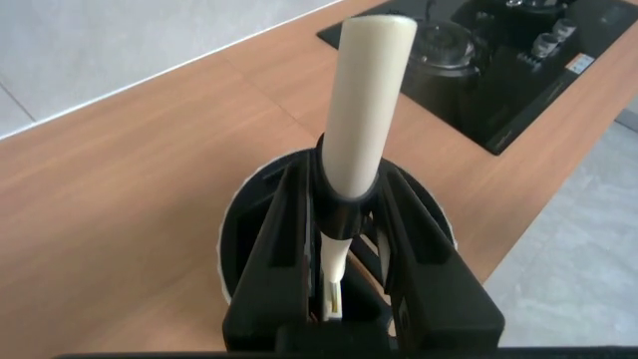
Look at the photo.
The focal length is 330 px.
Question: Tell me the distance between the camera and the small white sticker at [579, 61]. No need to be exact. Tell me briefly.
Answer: Close to 0.65 metres.

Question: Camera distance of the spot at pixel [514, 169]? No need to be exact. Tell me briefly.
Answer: 0.50 metres, roughly.

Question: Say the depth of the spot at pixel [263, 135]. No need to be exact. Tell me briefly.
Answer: Estimated at 0.50 metres.

